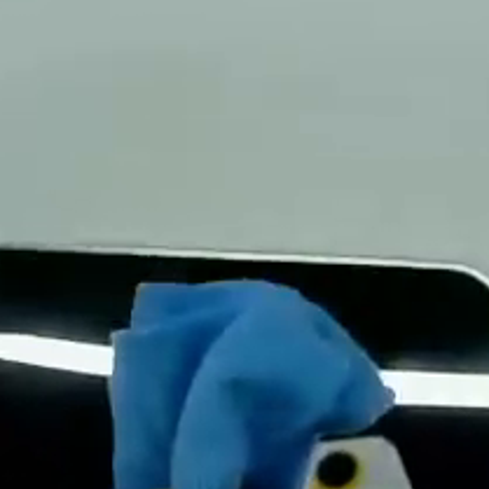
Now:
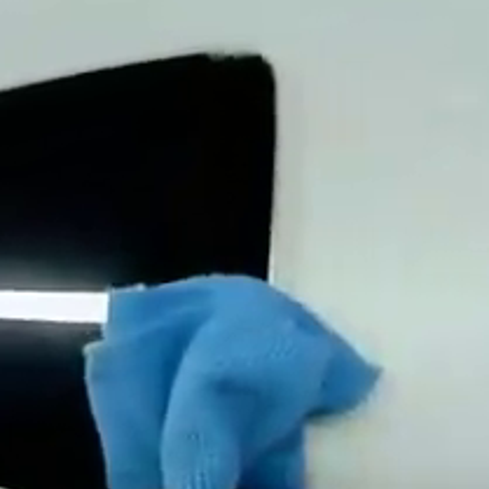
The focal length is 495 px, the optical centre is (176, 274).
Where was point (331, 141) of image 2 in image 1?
out of view
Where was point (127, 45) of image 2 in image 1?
[308, 224]
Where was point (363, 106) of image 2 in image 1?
out of view
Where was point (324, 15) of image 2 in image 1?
out of view
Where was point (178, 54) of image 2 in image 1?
[380, 256]
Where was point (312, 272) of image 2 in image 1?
out of view
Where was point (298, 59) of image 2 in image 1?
out of view
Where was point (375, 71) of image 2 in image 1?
out of view
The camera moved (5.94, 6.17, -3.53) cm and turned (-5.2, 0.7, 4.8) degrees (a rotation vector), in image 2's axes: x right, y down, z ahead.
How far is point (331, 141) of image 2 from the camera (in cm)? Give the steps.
Same point in image 1: out of view, so can't triangulate
Estimated depth ≈ 15.0 cm
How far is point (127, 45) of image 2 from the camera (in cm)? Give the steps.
Same point in image 1: (308, 224)
Lens distortion: too large to triangulate
Estimated depth ≈ 19.0 cm
